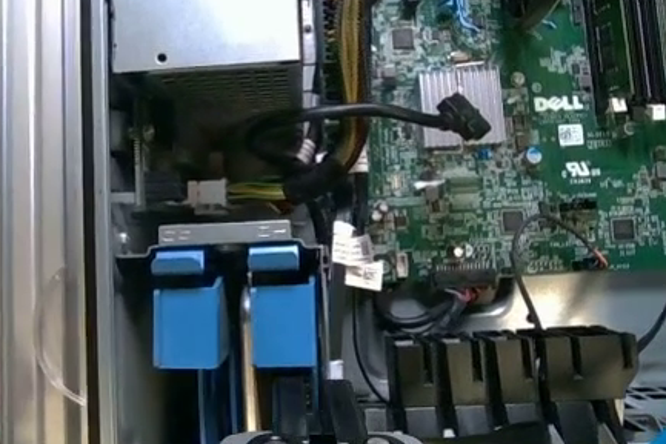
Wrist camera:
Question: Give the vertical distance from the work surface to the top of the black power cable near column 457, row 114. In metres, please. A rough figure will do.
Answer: Its top is 0.09m up.

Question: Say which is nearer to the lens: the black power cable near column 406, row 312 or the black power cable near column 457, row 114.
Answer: I'd say the black power cable near column 457, row 114.

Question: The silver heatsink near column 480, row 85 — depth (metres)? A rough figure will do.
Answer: That's 0.33m.

